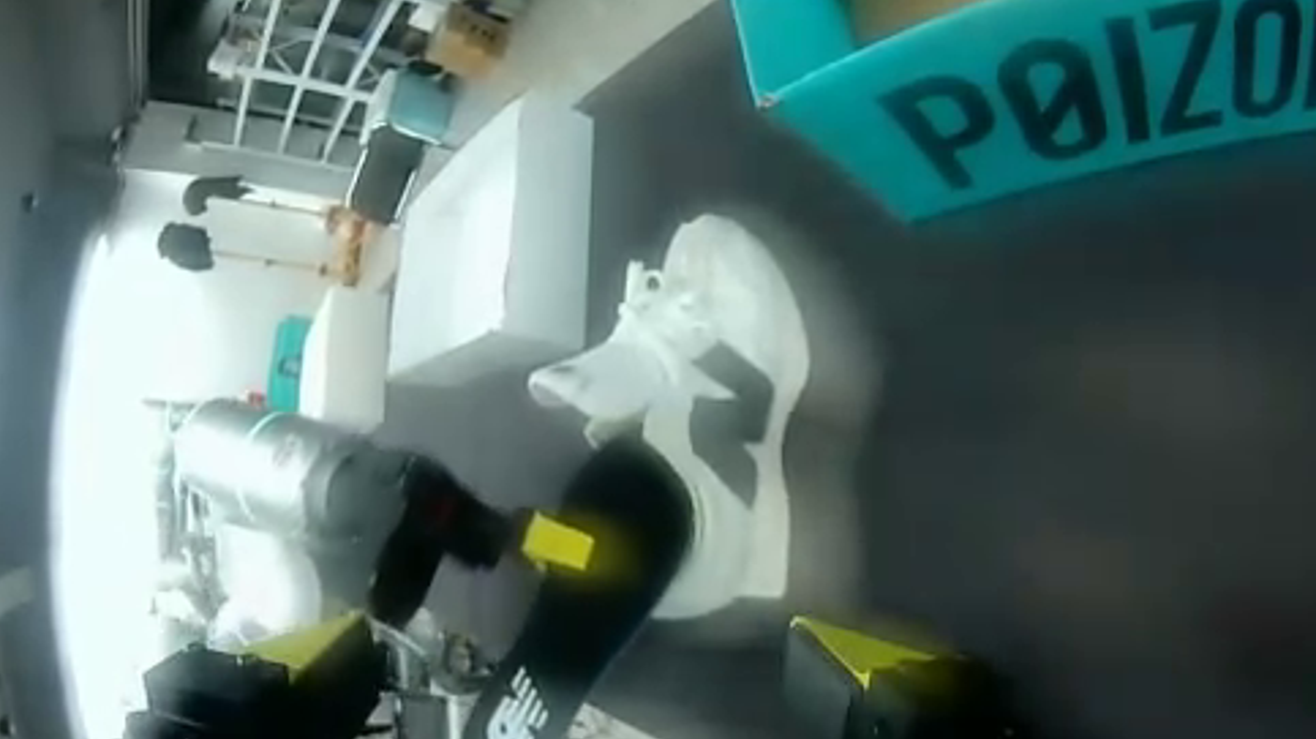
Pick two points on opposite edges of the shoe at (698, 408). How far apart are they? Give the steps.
Physical size ≈ 23.0 cm
Edges: (627, 278), (787, 570)
Size in the image = √((787 − 627)² + (570 − 278)²) = 333 px
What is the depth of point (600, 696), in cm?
52.6
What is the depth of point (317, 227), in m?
4.407
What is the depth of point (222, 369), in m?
3.880
